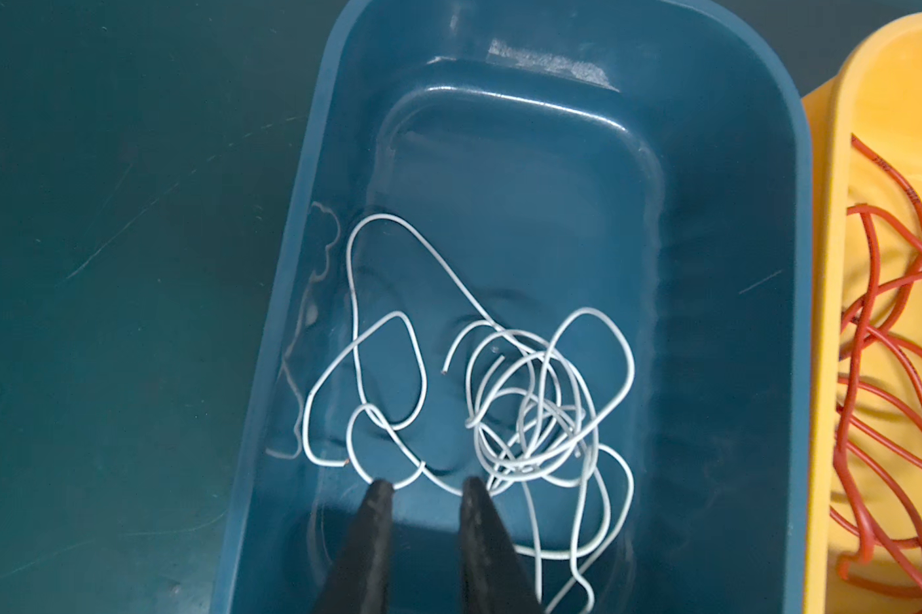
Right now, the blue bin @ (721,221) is 0.15 m from the gripper tips.
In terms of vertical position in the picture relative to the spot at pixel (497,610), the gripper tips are further up.
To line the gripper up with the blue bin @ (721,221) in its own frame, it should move 0.12 m right and 0.02 m up.
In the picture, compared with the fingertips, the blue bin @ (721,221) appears higher.
